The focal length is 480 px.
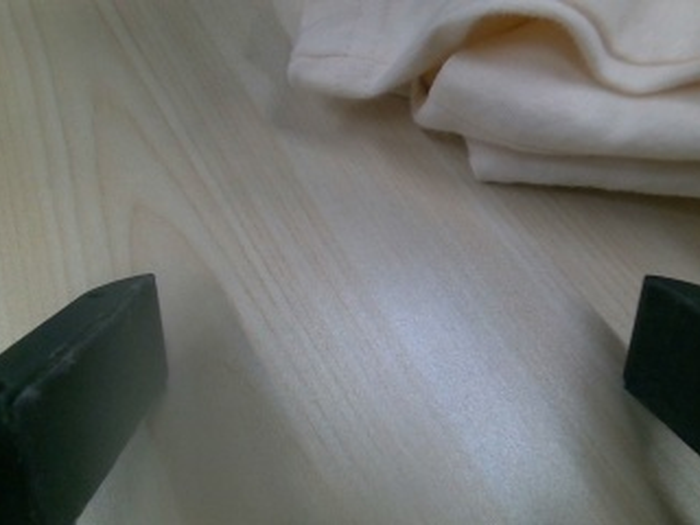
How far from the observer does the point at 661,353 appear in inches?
2.95

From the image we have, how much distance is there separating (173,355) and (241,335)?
14 millimetres

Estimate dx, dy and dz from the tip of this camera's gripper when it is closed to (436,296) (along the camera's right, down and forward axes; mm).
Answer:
(10, 1, -9)

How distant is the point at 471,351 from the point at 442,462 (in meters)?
0.023

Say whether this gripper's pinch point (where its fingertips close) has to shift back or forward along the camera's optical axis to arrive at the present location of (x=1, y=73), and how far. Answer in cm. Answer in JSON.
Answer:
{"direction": "forward", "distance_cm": 2.2}

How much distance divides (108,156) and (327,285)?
67mm

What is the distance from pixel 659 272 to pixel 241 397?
9.5 centimetres

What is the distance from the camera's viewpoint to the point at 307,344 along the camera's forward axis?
0.098 metres

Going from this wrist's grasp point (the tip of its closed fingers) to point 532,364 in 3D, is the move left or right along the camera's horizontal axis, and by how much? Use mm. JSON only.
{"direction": "right", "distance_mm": 28}

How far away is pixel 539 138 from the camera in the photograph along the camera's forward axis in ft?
0.331

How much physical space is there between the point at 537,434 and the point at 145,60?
0.139 m

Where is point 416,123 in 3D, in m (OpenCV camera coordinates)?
(0.017, -0.035, 0.120)

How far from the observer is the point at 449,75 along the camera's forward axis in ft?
0.340

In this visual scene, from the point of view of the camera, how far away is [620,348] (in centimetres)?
9.8

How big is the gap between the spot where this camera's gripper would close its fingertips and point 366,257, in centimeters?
1.1

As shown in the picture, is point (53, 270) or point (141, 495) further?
point (53, 270)

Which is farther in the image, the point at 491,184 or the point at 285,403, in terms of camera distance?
the point at 491,184

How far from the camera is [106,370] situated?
0.217 feet

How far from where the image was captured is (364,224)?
0.366 feet

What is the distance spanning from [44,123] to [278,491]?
111 mm

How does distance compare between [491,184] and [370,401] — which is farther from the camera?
[491,184]

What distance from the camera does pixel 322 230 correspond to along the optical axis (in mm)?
111

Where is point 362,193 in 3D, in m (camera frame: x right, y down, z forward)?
(0.003, -0.017, 0.115)

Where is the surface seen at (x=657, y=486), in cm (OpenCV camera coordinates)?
(5.6, 4.1, 8.6)

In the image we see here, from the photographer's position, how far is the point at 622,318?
0.101m
